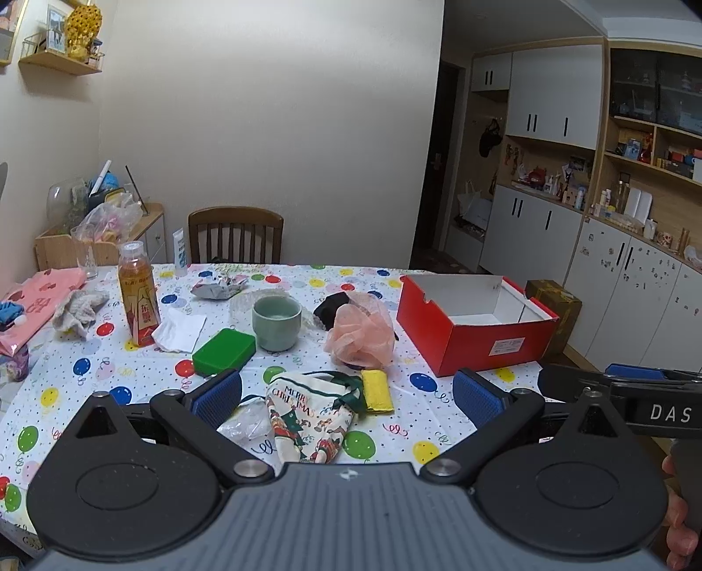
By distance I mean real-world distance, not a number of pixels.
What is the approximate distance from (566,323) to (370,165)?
160.5 cm

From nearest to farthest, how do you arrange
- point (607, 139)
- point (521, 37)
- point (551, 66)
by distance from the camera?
point (607, 139) → point (551, 66) → point (521, 37)

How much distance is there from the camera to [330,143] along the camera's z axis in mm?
1415

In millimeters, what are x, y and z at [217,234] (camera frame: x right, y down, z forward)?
(-620, -278, 1452)

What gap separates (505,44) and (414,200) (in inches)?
87.41

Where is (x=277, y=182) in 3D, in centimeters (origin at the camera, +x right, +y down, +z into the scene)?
(-32.8, -50.9, 143.4)

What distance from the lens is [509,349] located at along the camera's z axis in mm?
571

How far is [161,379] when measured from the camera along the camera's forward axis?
1.507 feet

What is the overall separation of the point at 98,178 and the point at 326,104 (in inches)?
41.92

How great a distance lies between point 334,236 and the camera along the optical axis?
64.03 inches

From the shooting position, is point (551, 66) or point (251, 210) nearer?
point (251, 210)

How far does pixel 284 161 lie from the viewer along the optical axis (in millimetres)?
1398

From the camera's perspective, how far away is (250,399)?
1.463ft

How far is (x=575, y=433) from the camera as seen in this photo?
6.1cm

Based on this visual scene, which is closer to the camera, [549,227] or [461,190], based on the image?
[549,227]

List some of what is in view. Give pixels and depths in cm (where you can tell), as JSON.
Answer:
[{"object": "black cloth", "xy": [331, 310]}, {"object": "green mug", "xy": [277, 323], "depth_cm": 53.5}, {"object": "Christmas-print cloth pouch", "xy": [307, 417], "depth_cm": 43.4}, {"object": "peach mesh bath pouf", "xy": [360, 338]}, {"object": "tea bottle", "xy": [138, 298], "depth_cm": 48.4}, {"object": "green block", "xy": [224, 351], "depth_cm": 50.8}]

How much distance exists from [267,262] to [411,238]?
2.558 feet

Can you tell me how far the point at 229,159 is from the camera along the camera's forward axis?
1.321 meters
